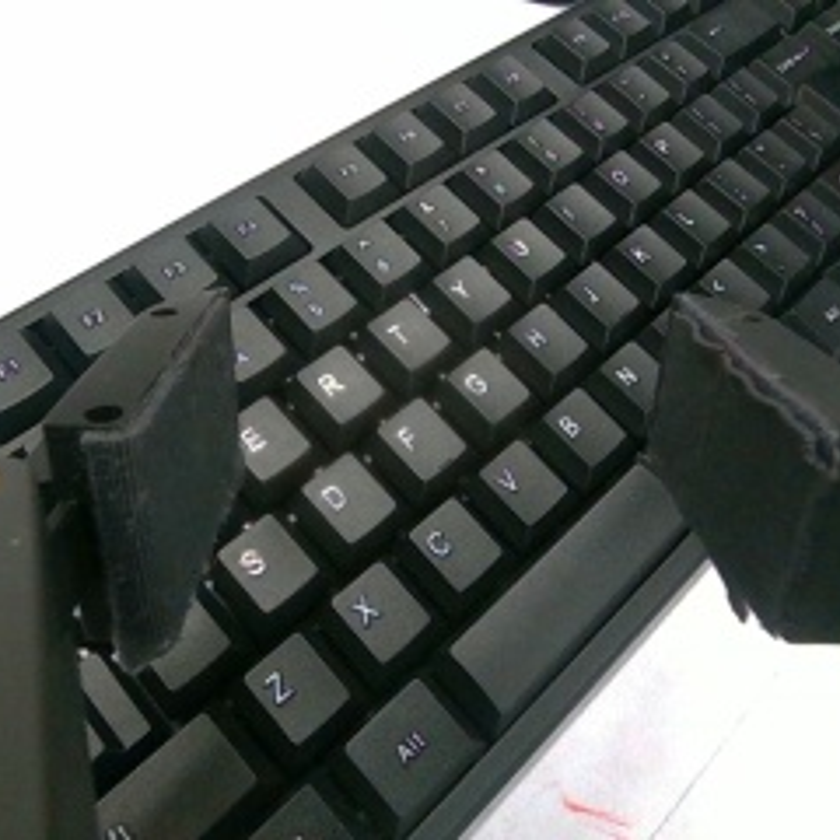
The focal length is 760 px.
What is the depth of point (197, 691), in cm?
12.4
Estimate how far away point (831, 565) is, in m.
0.08
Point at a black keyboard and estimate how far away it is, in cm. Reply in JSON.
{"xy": [743, 148], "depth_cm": 20.0}
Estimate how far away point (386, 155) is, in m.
0.18
